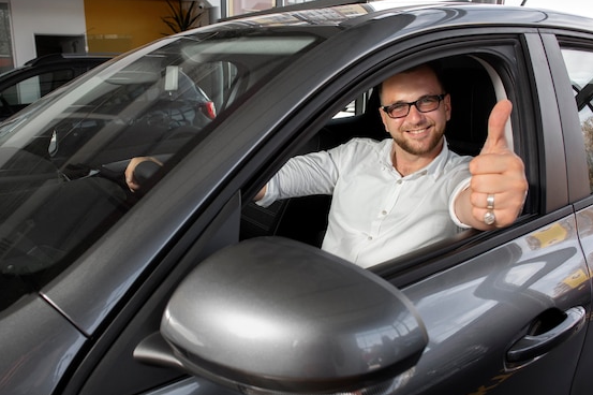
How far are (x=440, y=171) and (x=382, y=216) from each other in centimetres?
21

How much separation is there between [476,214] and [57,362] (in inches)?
33.7

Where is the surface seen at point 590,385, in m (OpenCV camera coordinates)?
(0.70, 0.45, 1.28)

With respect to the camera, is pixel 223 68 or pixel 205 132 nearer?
pixel 205 132

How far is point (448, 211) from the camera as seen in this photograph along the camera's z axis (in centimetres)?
137

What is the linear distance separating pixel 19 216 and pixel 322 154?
102 centimetres

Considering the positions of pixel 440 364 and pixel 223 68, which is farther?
pixel 223 68

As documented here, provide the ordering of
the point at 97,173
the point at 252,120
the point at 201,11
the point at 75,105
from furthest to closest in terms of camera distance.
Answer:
the point at 201,11
the point at 75,105
the point at 97,173
the point at 252,120

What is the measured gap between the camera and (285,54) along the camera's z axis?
1.01m

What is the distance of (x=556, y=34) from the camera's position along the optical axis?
1317 mm

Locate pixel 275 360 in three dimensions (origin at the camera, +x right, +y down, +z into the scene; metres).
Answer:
(-0.03, 0.19, 0.63)

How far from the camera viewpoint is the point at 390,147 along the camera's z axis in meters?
1.66

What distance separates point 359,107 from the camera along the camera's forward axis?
7.59 ft

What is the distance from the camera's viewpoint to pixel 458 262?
41.7 inches

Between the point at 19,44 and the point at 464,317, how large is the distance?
10699mm

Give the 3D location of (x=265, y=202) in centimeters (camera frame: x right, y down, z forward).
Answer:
(-9, 1, 158)

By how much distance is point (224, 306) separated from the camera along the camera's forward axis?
26.0 inches

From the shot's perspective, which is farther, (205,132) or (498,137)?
(498,137)

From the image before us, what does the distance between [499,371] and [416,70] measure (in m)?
0.75

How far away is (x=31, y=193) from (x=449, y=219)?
38.1 inches

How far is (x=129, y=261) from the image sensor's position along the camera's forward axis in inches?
28.8

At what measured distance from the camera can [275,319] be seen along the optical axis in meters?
0.64

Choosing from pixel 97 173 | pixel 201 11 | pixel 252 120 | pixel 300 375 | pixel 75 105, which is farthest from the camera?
pixel 201 11
